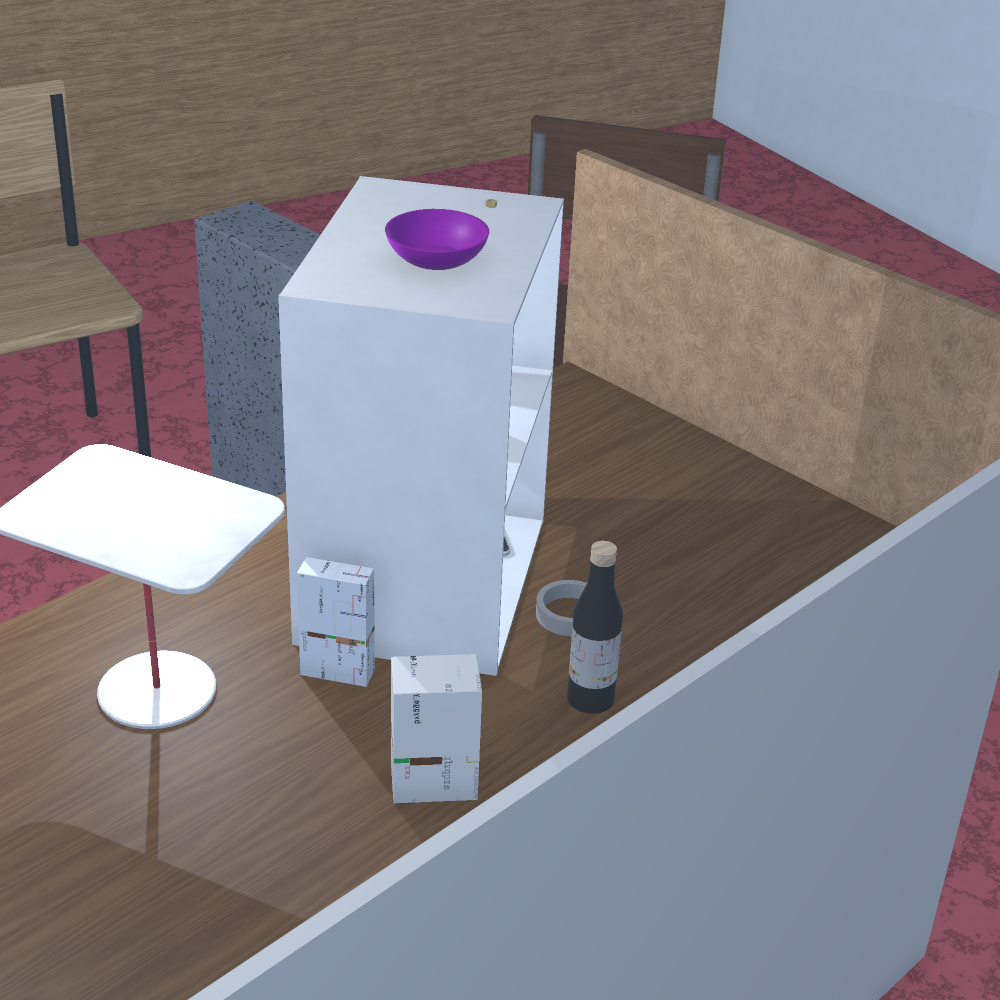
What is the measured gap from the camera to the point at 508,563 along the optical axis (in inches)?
91.17

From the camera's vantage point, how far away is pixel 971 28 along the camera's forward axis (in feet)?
15.890

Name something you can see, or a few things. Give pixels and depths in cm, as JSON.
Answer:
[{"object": "box", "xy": [435, 728], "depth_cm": 186.3}, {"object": "bowl", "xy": [437, 237], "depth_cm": 200.2}]

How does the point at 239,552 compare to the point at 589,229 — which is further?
the point at 589,229

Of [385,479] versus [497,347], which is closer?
[497,347]

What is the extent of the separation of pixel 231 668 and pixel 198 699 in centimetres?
7.8

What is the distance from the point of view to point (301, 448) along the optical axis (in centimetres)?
198.7

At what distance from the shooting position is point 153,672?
6.719 feet

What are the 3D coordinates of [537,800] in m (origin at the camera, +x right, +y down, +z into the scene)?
(0.036, 0.292, 1.611)

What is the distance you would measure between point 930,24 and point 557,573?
330.3cm

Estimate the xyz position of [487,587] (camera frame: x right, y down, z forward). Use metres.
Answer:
(-0.015, 0.108, 2.046)

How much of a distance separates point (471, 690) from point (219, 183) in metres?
3.564

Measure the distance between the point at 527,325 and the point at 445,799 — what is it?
670 millimetres

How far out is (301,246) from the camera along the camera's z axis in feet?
11.003

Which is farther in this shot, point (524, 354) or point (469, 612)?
point (524, 354)

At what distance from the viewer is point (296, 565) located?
208.4cm

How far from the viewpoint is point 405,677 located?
1853 millimetres

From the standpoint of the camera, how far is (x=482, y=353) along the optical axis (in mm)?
1870
